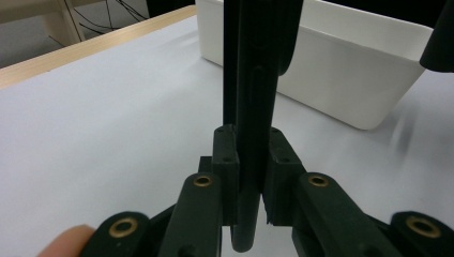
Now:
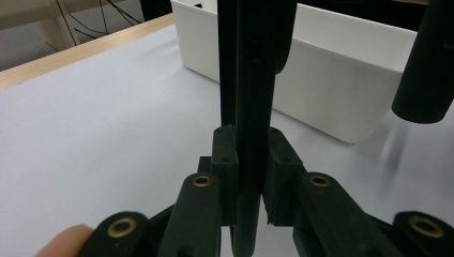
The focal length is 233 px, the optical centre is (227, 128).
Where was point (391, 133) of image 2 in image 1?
[400, 122]
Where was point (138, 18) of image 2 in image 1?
[144, 14]
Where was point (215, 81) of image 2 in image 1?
hidden
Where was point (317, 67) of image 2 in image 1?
[335, 57]
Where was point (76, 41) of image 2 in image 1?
[81, 35]
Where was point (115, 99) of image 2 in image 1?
[138, 86]
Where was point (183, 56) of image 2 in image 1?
[201, 47]
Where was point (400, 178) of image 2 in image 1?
[410, 161]
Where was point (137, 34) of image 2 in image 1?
[152, 27]
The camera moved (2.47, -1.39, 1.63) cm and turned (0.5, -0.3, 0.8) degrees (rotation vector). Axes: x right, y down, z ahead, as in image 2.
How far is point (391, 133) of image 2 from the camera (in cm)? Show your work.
In image 1: (400, 122)
Lens distortion: small
With the camera's turn undone = (400, 122) rotated by (-0.5, 0.3, -0.8) degrees = (402, 122)
Shift in x = 402 - 391 = 11 px
Pixels from centre = 402 - 227 = 175 px
Depth = (focal length · move right - pixels from centre · move ahead) / shift = (233 · 2.47 - 175 · 1.63) / 11 = (575.51 - 285.25) / 11 = 290.26 / 11 = 26.4 cm
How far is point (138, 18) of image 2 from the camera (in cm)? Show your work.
In image 1: (144, 14)
Lens distortion: small
With the camera's turn undone = (144, 14) rotated by (-0.5, 0.3, -0.8) degrees = (144, 18)
Shift in x = 144 - 138 = 6 px, too small to triangulate
Depth by eye ≈ 181.8 cm
